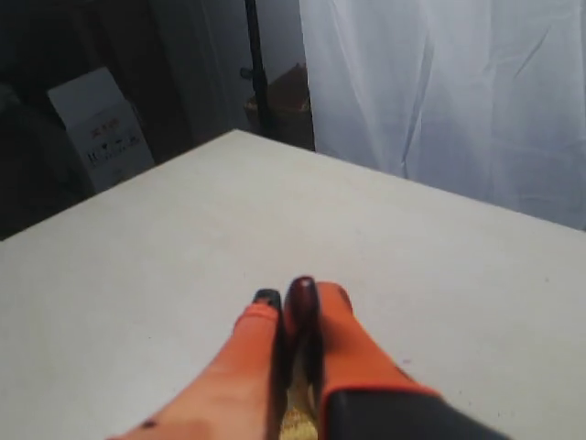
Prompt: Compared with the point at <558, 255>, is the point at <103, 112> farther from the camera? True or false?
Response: True

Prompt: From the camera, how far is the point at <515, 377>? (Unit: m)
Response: 0.324 m

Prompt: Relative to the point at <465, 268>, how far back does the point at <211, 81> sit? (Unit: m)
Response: 1.068 m

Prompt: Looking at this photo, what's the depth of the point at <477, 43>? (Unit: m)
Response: 0.561 m

